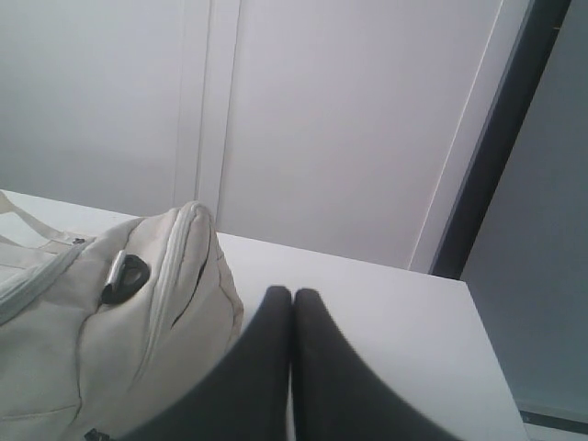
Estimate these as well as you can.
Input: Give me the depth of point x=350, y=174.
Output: 110.1 centimeters
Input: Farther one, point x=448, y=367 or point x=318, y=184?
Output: point x=318, y=184
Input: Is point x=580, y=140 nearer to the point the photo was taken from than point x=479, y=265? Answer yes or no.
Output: yes
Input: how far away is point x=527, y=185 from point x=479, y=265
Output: 23.3 centimeters
